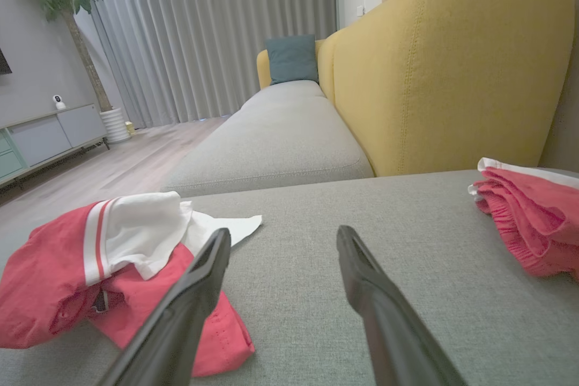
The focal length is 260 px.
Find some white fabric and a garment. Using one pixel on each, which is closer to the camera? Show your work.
White fabric: pixel (149, 221), depth ≈ 28.1 cm
Garment: pixel (559, 223), depth ≈ 17.9 cm
Depths: 17.9 < 28.1
Closer to the camera: garment
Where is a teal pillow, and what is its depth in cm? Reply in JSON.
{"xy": [292, 49], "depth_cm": 245.4}
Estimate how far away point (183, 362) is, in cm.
6.5
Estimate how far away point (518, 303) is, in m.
0.196
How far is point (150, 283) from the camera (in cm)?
22.8
